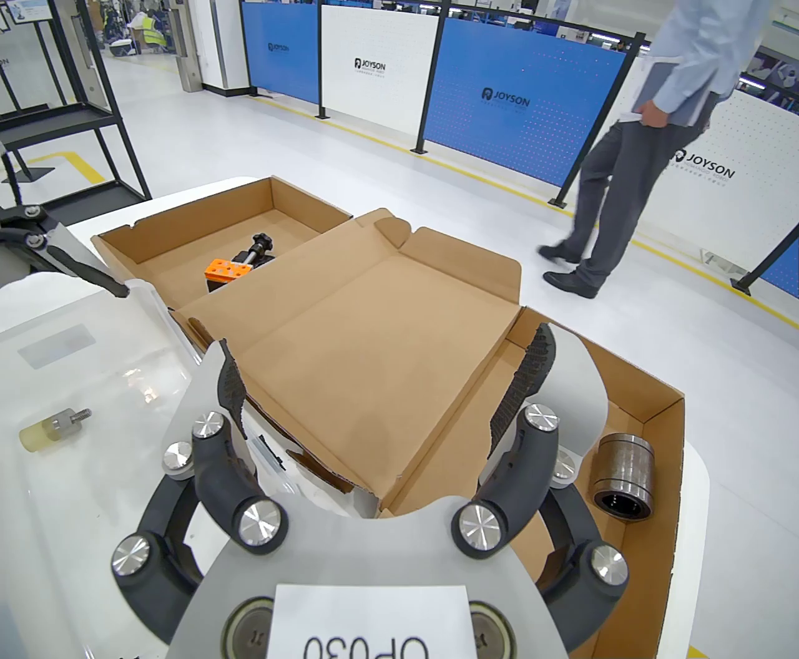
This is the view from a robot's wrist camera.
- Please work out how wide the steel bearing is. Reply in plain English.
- Somewhere near 0.057 metres.
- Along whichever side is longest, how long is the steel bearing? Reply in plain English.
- 0.084 metres or so.
